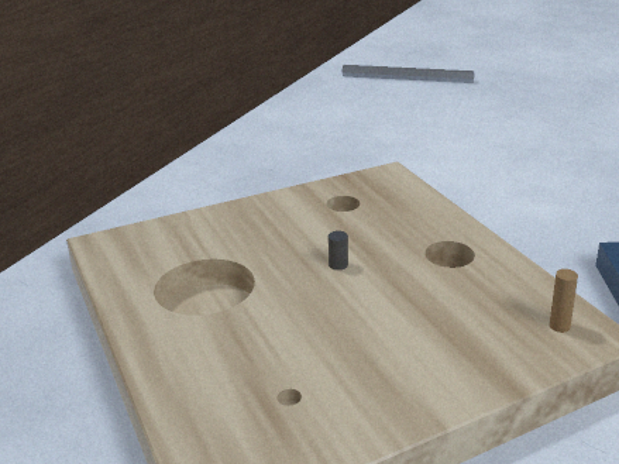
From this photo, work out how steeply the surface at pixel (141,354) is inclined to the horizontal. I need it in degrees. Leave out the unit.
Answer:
0
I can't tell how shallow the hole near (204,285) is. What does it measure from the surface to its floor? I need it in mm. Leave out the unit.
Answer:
9
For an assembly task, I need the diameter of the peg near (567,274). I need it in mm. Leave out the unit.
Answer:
5
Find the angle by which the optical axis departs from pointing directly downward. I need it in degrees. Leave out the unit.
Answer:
60
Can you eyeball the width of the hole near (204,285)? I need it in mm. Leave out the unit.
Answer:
28
